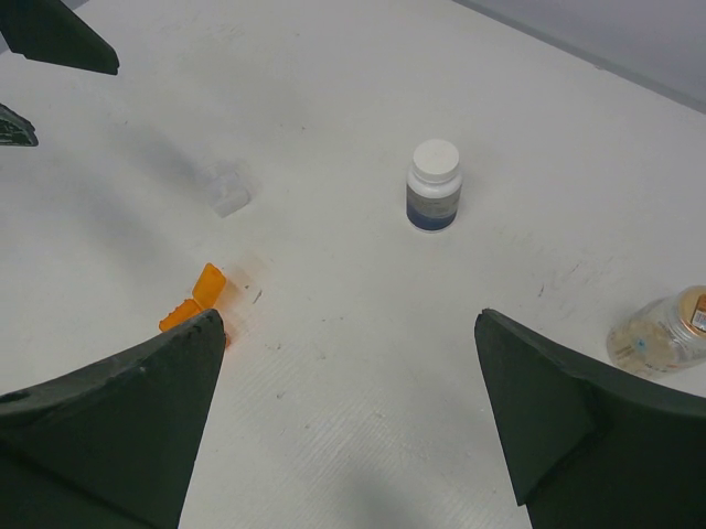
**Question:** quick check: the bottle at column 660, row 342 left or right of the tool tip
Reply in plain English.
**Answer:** Right, that's it.

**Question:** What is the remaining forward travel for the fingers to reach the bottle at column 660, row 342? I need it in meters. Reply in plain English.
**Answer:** Around 0.066 meters forward.

